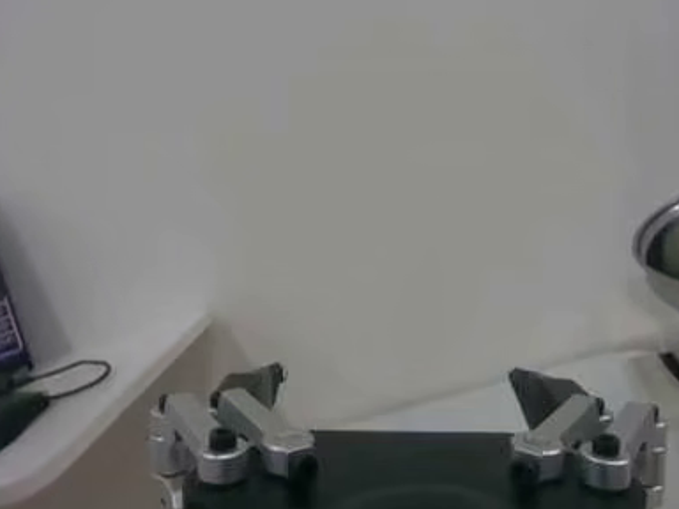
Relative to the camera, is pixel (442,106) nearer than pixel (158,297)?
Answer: yes
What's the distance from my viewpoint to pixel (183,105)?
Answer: approx. 75.2 centimetres
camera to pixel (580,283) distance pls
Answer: approx. 68.5 centimetres
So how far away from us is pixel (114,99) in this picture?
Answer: approx. 77.2 centimetres
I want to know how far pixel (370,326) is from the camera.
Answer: approx. 75.6 centimetres
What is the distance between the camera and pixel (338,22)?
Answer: approx. 68.8 centimetres
